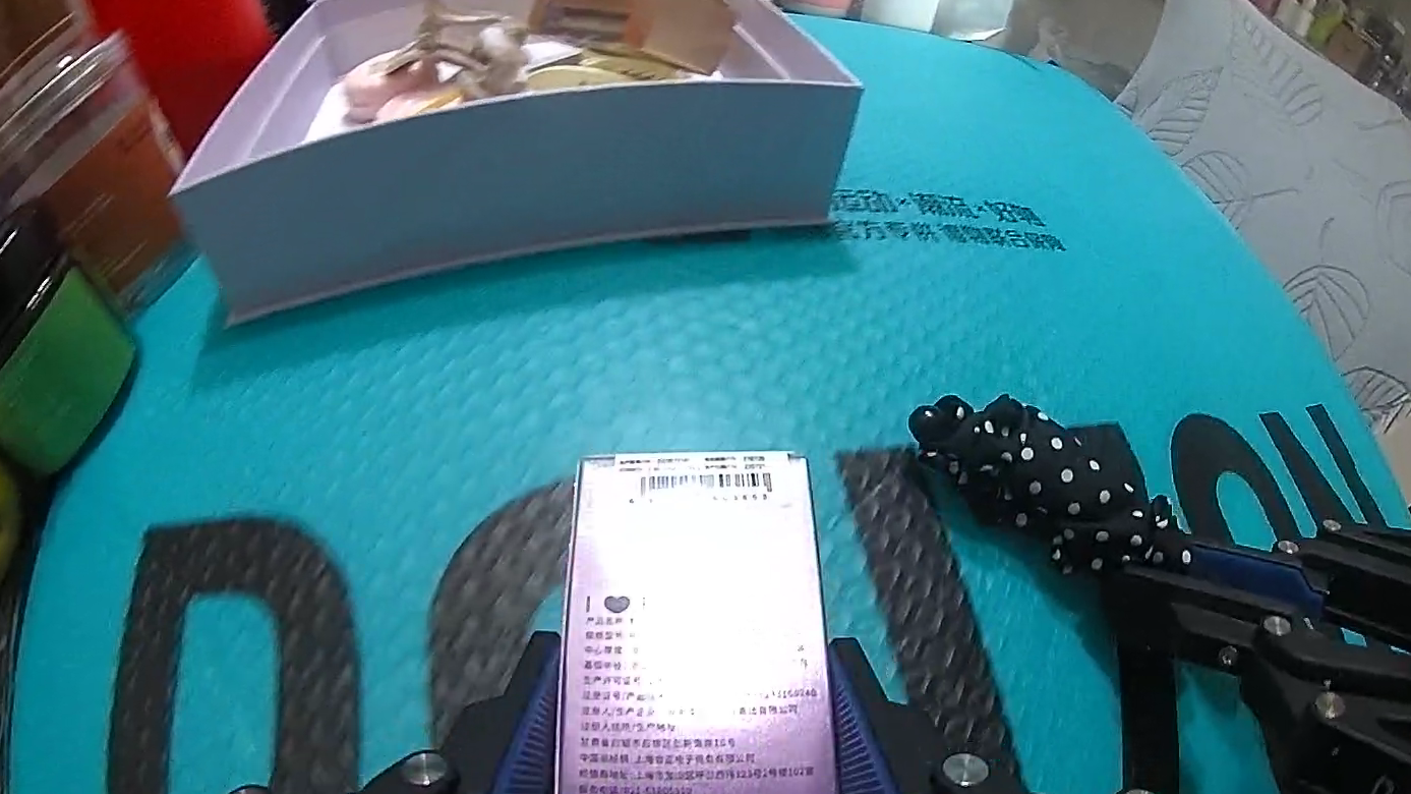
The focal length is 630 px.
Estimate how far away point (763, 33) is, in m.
0.22
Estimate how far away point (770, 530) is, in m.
0.12
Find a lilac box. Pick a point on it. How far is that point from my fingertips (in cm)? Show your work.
Where the fingertips would meet: at (686, 649), depth ≈ 13.1 cm
Lilac box: at (693, 756), depth ≈ 10.2 cm
Ahead = object depth - fingertip depth = 10.2 - 13.1 = -2.9 cm
Right of the fingertips ≈ 0.1 cm
Down from the fingertips ≈ 1.2 cm
Straight-line distance = sqrt(ahead^2 + right^2 + down^2) = sqrt((-2.9)^2 + 0.1^2 + 1.2^2) = 3.1 cm
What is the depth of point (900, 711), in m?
0.09
